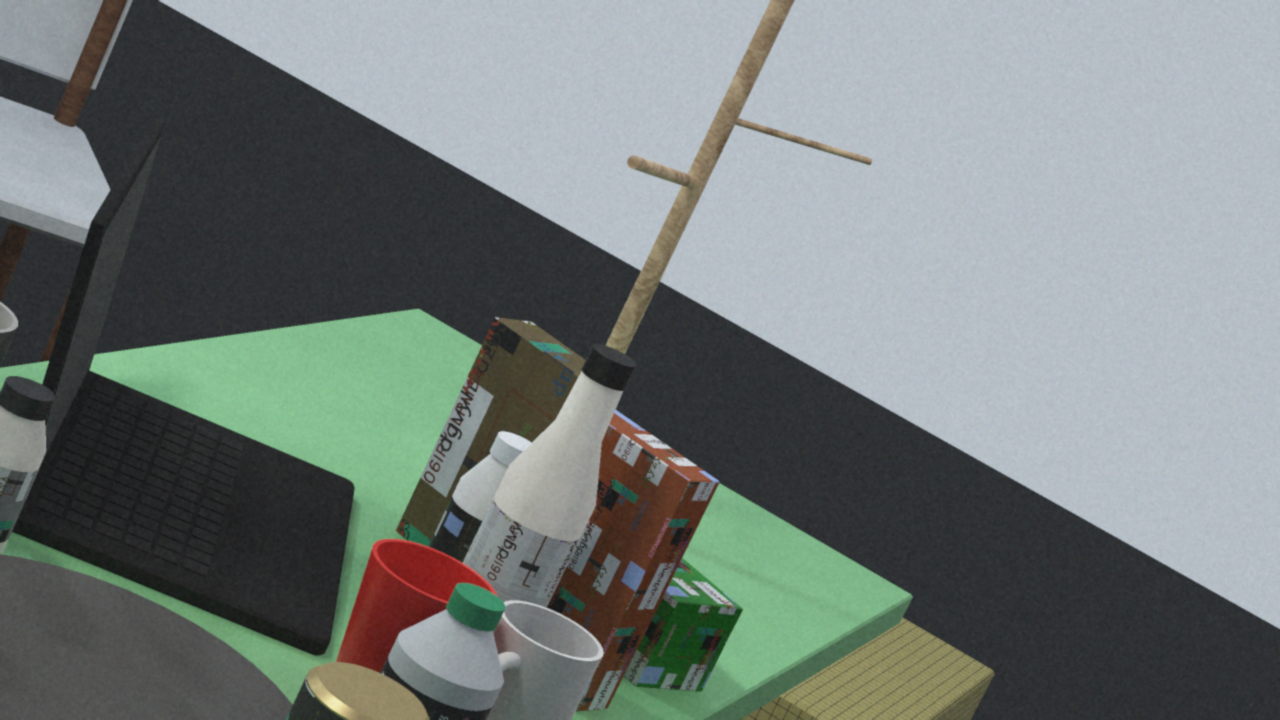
<question>Is the bottle at (452, 657) out past 300 cm from the camera? Answer in JSON.</question>
<answer>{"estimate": false}</answer>
<question>Is it the laptop at (178, 474) or the point at (1055, 640) that's closer to the camera? Answer in JSON.</question>
<answer>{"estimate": "laptop at (178, 474)"}</answer>
<question>Please report the distance between the lens and the point at (341, 436). (in cm) Answer in JSON.</question>
<answer>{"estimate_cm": 214}</answer>
